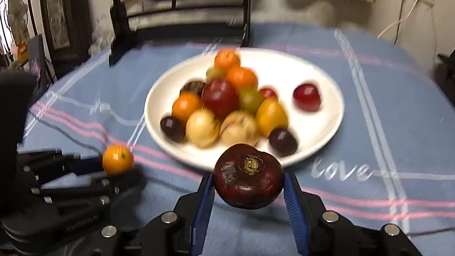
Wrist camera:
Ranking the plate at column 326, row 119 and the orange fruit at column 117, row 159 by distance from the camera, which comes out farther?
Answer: The plate
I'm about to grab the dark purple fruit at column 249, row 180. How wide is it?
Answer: Approximately 4.1 cm
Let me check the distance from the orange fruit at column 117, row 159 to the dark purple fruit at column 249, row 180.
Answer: Approximately 13.2 cm
